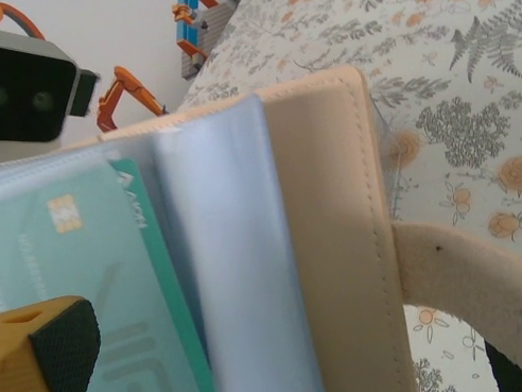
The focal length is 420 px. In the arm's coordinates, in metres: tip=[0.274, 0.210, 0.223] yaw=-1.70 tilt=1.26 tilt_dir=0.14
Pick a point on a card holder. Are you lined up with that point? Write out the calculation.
Card holder: pixel (331, 228)
Spot straight below the gripper: (388, 358)
Offset right in the picture ≈ 0.002 m
Offset up in the picture ≈ 0.030 m
Picture right, in the arm's axes = (cos(yaw), sin(yaw)) = (cos(-1.70), sin(-1.70)) = (-0.129, -0.992)
Picture up, in the arm's axes = (-sin(yaw), cos(yaw)) = (0.992, -0.129)
Move = offset right × picture right + offset up × picture up = 0.002 × (-0.129, -0.992) + 0.030 × (0.992, -0.129) = (0.030, -0.006) m
New position = tip + move = (0.274, 0.210) + (0.030, -0.006) = (0.304, 0.204) m
Length of the move = √(0.030² + (-0.006)²) = 0.031 m
Lined up (within 0.02 m)? 0.031 ≥ 0.02, so no
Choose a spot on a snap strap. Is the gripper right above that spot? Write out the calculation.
Snap strap: pixel (501, 292)
Spot straight below the gripper: (388, 358)
Offset right in the picture ≈ 0.042 m
Offset up in the picture ≈ -0.003 m
Picture right, in the arm's axes = (cos(yaw), sin(yaw)) = (cos(-1.70), sin(-1.70)) = (-0.129, -0.992)
Picture up, in the arm's axes = (-sin(yaw), cos(yaw)) = (0.992, -0.129)
Move = offset right × picture right + offset up × picture up = 0.042 × (-0.129, -0.992) + (-0.003) × (0.992, -0.129) = (-0.008, -0.041) m
New position = tip + move = (0.274, 0.210) + (-0.008, -0.041) = (0.266, 0.169) m
Length of the move = √((-0.008)² + (-0.041)²) = 0.042 m
Lined up (within 0.02 m)? 0.042 ≥ 0.02, so no
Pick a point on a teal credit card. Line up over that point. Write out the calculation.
Teal credit card: pixel (87, 260)
Spot straight below the gripper: (388, 358)
Offset right in the picture ≈ -0.063 m
Offset up in the picture ≈ 0.025 m
Picture right, in the arm's axes = (cos(yaw), sin(yaw)) = (cos(-1.70), sin(-1.70)) = (-0.129, -0.992)
Picture up, in the arm's axes = (-sin(yaw), cos(yaw)) = (0.992, -0.129)
Move = offset right × picture right + offset up × picture up = -0.063 × (-0.129, -0.992) + 0.025 × (0.992, -0.129) = (0.033, 0.059) m
New position = tip + move = (0.274, 0.210) + (0.033, 0.059) = (0.307, 0.269) m
Length of the move = √(0.033² + 0.059²) = 0.068 m
Already lined up (within 0.02 m)? 0.068 ≥ 0.02, so no
